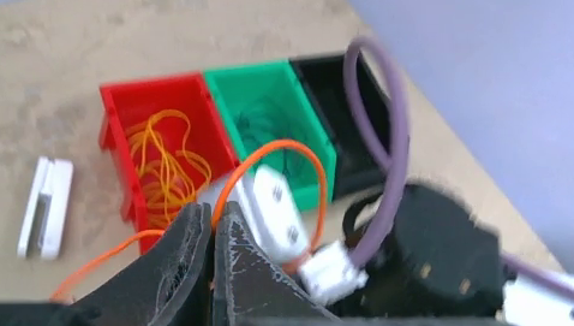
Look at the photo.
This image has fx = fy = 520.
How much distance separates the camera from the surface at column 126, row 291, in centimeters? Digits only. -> 8.1
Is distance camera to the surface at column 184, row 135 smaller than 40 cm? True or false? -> false
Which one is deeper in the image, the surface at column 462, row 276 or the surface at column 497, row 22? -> surface at column 497, row 22
